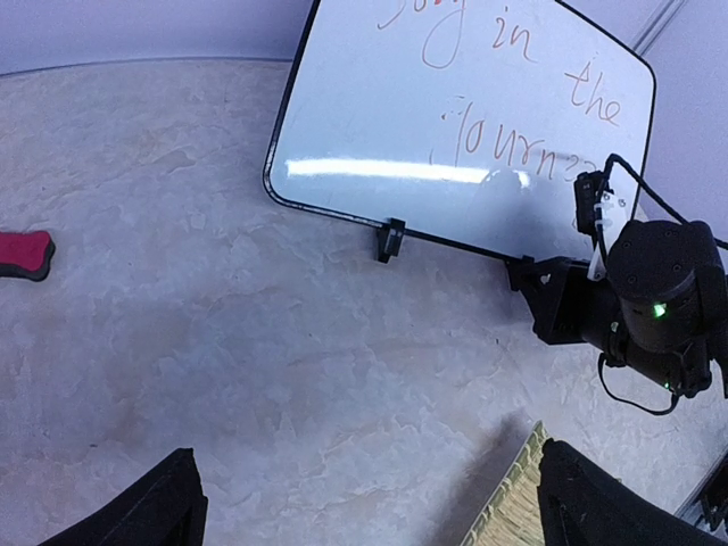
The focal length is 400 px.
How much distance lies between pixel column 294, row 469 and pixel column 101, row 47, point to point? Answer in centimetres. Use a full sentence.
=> The estimated distance from pixel column 101, row 47 to pixel column 294, row 469 is 55 centimetres.
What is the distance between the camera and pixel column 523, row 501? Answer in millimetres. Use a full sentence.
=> The distance between the lens and pixel column 523, row 501 is 267 millimetres.
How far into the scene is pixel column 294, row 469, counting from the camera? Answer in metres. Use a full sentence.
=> Pixel column 294, row 469 is at a depth of 0.25 metres.
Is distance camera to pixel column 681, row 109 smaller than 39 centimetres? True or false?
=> false
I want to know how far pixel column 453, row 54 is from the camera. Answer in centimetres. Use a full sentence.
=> Pixel column 453, row 54 sits 32 centimetres from the camera.
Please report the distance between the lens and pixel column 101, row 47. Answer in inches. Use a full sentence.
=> The distance between the lens and pixel column 101, row 47 is 16 inches.
